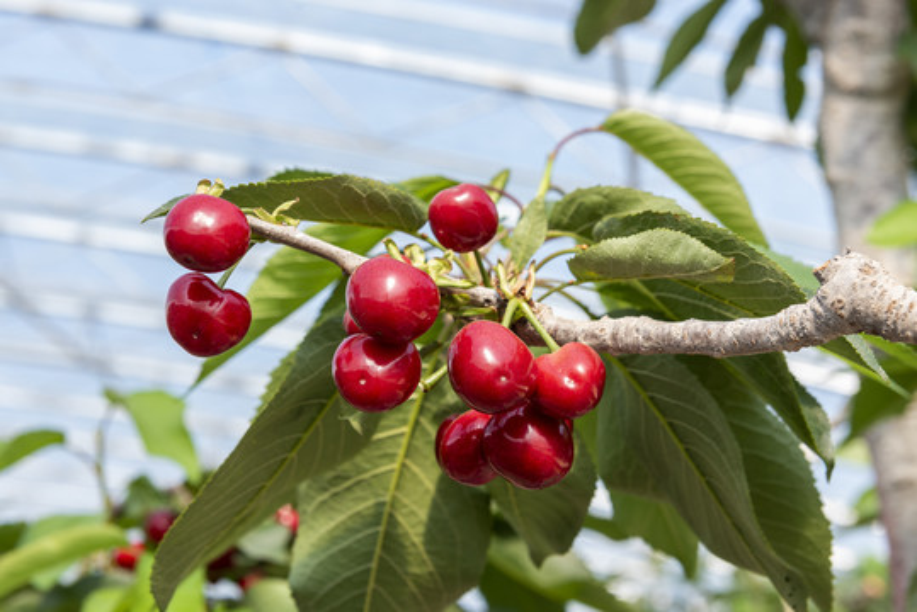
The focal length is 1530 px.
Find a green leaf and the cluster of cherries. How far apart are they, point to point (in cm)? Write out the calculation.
Green leaf: at (730, 305), depth: about 42.8 cm
Cluster of cherries: at (390, 354), depth: about 39.1 cm
Difference in the image plane: about 9.4 cm
Depth difference = 42.8 - 39.1 = 3.7 cm
Straight-line distance = sqrt(difference in the image plane^2 + depth difference^2) = sqrt(9.4^2 + 3.7^2) = 10.1 cm
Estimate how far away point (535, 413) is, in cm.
40.0
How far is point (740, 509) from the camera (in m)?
0.47
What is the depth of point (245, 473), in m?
0.46
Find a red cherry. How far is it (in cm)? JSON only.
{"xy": [490, 368], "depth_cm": 37.8}
